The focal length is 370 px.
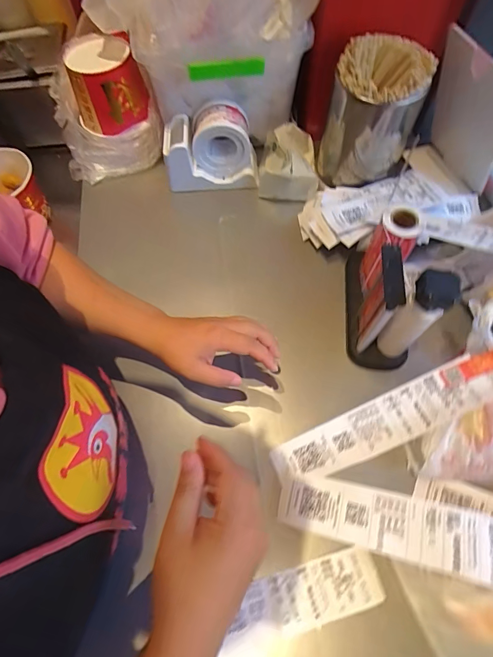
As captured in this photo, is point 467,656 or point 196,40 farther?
point 196,40

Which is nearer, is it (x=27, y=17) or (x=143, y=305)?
(x=143, y=305)

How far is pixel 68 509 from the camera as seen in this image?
0.792ft

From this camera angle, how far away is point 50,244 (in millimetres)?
389

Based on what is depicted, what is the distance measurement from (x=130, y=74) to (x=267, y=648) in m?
0.779

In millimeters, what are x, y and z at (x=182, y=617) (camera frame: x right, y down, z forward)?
(-38, 171, 217)

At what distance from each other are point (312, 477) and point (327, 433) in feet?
0.167

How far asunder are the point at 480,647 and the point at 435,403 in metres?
0.216

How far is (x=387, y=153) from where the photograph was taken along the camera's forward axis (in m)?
0.596

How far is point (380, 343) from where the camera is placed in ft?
1.546

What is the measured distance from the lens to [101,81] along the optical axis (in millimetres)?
563

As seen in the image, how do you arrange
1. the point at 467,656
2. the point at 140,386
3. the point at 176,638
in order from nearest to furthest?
the point at 176,638 → the point at 467,656 → the point at 140,386

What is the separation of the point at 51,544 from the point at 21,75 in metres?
0.728

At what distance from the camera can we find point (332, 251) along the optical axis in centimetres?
56.2

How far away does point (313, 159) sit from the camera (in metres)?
0.647

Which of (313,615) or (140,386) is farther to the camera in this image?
(140,386)

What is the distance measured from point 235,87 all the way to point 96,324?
1.463ft

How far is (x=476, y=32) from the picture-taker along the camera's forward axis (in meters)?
0.498

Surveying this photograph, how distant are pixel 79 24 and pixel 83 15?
0.81 inches

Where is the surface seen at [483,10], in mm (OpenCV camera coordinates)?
(300, -403, 465)

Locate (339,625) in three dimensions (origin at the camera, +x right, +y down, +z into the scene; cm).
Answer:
(9.5, 30.5, 37.7)

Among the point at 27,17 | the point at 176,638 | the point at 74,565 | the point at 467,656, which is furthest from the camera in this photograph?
the point at 27,17

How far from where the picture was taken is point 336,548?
40.1cm
